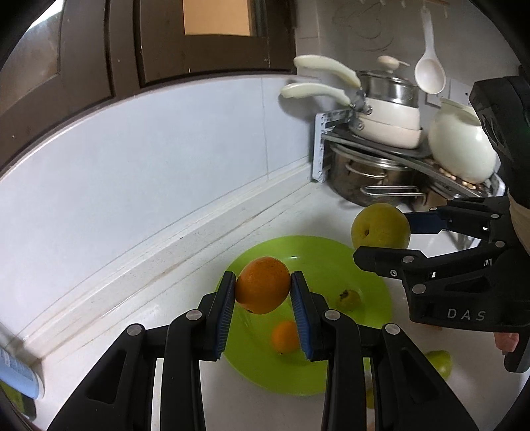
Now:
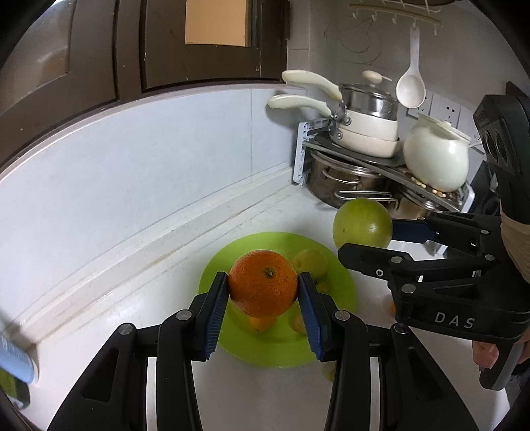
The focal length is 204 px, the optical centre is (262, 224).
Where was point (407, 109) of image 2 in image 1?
[427, 97]
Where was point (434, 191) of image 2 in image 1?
[464, 183]
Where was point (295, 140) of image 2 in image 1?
[313, 133]
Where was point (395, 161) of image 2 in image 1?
[420, 152]
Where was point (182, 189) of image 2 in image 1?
[190, 191]
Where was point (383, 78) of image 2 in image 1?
[400, 63]
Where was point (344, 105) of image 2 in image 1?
[363, 93]
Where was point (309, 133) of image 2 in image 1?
[327, 125]
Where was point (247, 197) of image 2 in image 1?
[264, 197]
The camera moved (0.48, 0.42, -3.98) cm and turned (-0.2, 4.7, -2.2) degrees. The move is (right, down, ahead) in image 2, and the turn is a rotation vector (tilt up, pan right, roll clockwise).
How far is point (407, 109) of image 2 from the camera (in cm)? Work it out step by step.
Same point in image 1: (427, 97)
Lens distortion: too large to triangulate
Depth: about 37.3 cm
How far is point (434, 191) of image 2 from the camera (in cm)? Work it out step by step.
Same point in image 1: (464, 183)
Lens distortion: too large to triangulate
Depth: about 28.1 cm
